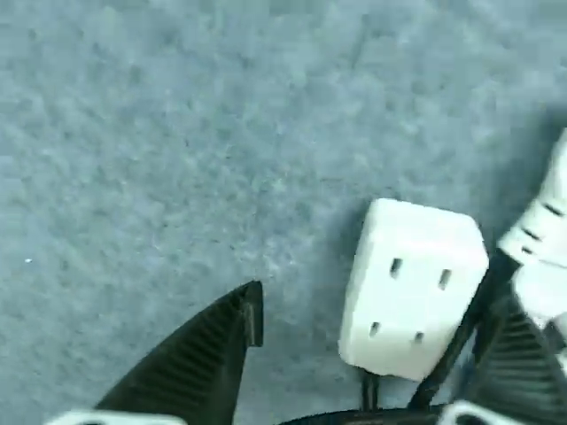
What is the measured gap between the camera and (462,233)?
0.323ft

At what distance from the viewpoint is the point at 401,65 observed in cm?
9.7

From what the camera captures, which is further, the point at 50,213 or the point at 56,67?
the point at 50,213

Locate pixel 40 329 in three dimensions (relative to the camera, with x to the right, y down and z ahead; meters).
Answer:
(-0.100, 0.046, 0.159)

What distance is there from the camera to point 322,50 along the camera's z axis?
9.9cm

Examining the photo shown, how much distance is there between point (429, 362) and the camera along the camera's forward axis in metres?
0.108

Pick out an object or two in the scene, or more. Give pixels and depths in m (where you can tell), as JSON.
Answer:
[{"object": "black cable", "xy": [447, 363]}, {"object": "white outlet block", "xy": [412, 287], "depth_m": 0.099}]

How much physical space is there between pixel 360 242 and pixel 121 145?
7.6cm

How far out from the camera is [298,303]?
129 mm

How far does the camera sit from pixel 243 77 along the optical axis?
0.345 ft

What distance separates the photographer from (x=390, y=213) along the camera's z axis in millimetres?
101

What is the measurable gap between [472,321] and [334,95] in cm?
7.3

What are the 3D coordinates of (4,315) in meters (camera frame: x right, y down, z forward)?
(-0.116, 0.041, 0.160)

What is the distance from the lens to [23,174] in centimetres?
13.1

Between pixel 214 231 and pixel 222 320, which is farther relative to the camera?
pixel 214 231

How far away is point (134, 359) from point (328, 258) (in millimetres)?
90

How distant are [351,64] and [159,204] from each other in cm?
7.0

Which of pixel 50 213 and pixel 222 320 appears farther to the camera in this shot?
pixel 50 213
